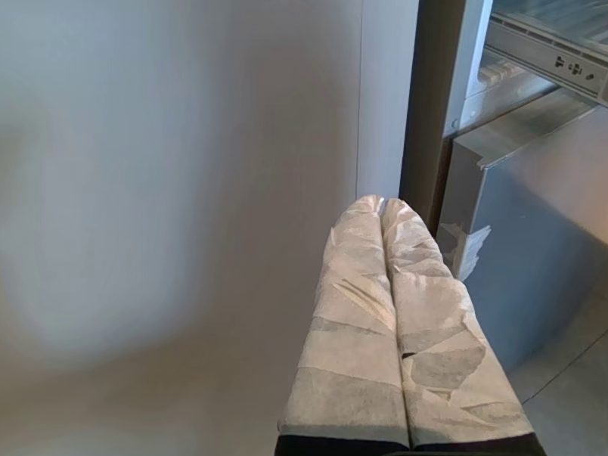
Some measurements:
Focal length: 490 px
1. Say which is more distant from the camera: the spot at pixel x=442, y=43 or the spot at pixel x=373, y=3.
spot at pixel x=442, y=43
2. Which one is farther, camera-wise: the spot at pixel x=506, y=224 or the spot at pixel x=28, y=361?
spot at pixel x=506, y=224
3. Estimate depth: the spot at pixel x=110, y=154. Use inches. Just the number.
13.7
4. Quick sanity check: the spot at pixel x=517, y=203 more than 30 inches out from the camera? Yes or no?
No
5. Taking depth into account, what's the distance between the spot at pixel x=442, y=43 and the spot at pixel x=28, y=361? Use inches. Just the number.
18.3
